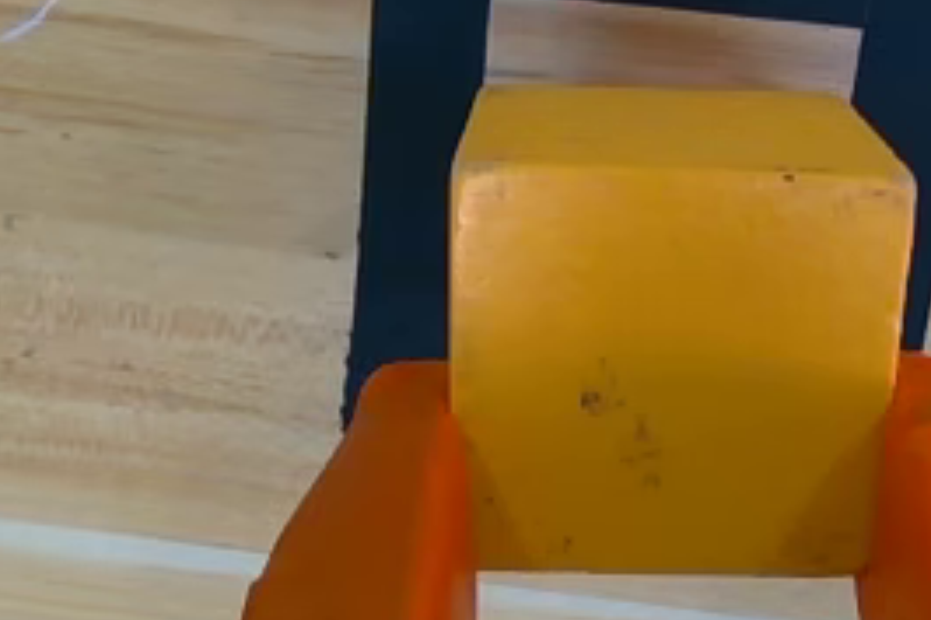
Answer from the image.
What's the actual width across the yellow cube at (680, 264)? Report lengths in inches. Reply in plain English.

Side to side, the width of the yellow cube at (680, 264) is about 1.6 inches.

